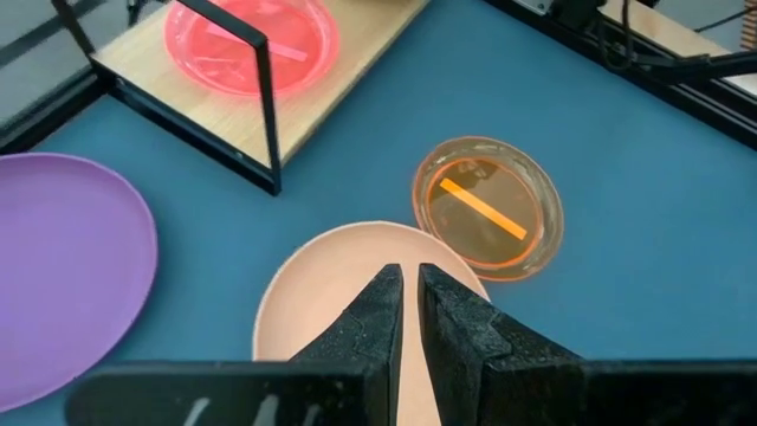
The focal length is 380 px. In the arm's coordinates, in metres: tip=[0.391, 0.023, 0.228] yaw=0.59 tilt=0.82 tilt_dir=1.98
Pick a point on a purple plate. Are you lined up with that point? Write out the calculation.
Purple plate: at (77, 224)
Where the gripper would land if it went straight down: (342, 362)
Gap right in the picture ≈ -0.224 m
Gap up in the picture ≈ 0.102 m
Picture right, in the arm's axes = (cos(yaw), sin(yaw)) = (cos(0.59), sin(0.59)) = (0.831, 0.556)
Picture up, in the arm's axes = (-sin(yaw), cos(yaw)) = (-0.556, 0.831)
Move = gap right * picture right + gap up * picture up = -0.224 * (0.831, 0.556) + 0.102 * (-0.556, 0.831) = (-0.243, -0.040) m
Goal = tip + move = (0.391, 0.023) + (-0.243, -0.040) = (0.148, -0.017) m
Length of the move = sqrt((-0.243)^2 + (-0.040)^2) = 0.246 m
Lined up (within 0.02 m)? 0.246 >= 0.02, so no
